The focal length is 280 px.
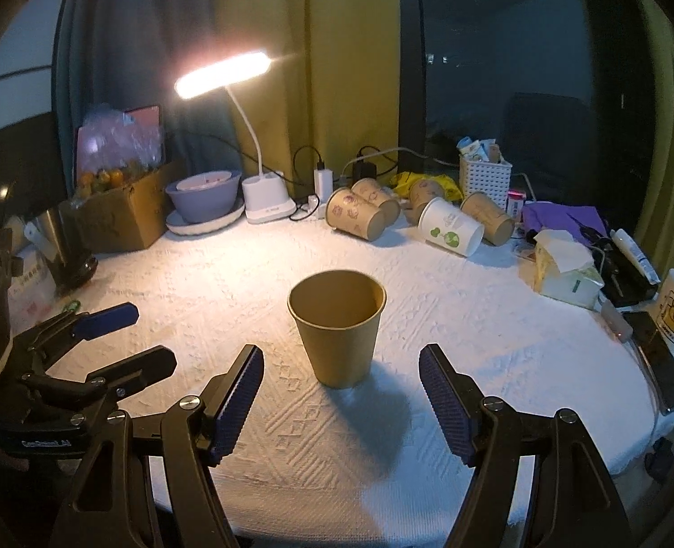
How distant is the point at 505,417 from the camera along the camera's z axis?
0.205 ft

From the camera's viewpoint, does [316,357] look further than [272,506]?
Yes

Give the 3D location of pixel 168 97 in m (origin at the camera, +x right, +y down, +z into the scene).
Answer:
(-0.406, -0.422, 0.468)

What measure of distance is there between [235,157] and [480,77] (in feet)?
2.07

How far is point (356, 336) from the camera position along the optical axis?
6.98 inches

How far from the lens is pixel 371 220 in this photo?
41.1cm

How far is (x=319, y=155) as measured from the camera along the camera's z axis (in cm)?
52.0

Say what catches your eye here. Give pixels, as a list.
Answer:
- cup (339, 326)

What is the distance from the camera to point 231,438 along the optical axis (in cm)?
7.5

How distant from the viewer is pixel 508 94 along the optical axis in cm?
51.4

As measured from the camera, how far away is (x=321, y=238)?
45.7cm

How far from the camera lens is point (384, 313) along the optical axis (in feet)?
0.97

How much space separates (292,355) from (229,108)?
0.50 m

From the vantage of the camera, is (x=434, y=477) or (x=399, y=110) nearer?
(x=434, y=477)

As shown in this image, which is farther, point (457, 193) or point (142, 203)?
point (457, 193)

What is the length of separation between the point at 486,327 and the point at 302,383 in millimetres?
196

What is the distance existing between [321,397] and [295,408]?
24 mm

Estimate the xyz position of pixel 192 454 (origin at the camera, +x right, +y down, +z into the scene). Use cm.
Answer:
(-3.8, 4.7, 5.3)
